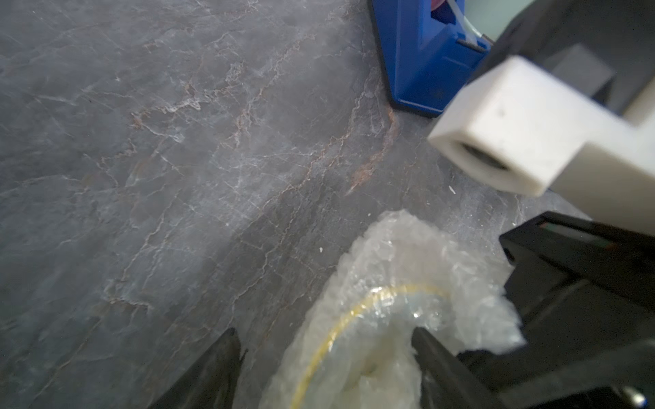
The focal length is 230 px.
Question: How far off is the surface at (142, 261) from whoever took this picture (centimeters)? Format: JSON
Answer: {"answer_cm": 10.9}

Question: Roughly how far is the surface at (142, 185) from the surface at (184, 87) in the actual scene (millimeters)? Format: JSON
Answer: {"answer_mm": 65}

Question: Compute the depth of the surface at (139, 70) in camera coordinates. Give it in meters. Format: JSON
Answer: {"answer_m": 0.137}

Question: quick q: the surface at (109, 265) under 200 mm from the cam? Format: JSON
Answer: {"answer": true}

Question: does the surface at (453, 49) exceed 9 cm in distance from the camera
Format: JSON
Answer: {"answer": true}

